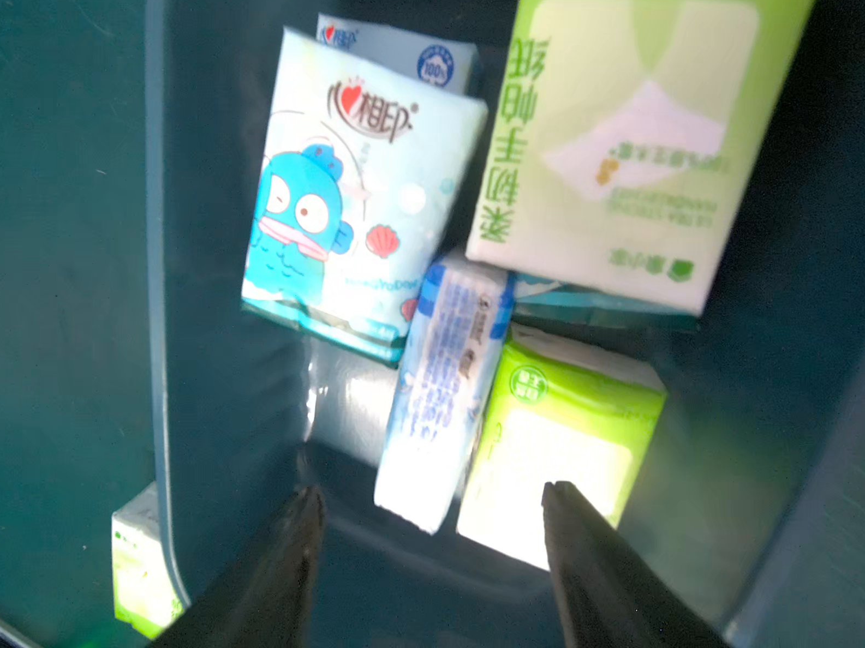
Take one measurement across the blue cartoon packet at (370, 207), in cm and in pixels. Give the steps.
Physical span ≈ 5.2 cm
Edge pixels: (261, 168), (441, 232)
Span in pixels = sqrt((441 - 261)^2 + (232 - 168)^2) = 191 px
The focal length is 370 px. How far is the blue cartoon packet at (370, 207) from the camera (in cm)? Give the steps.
Distance = focal length * physical span / span in pixels = 370 * 5.2 / 191 = 10.1 cm
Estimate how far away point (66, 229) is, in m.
0.20
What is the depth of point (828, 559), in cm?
13.6
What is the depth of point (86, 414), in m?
0.23
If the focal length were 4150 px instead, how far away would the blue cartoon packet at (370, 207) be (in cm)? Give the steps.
Distance = focal length * physical span / span in pixels = 4150 * 5.2 / 191 = 113.0 cm
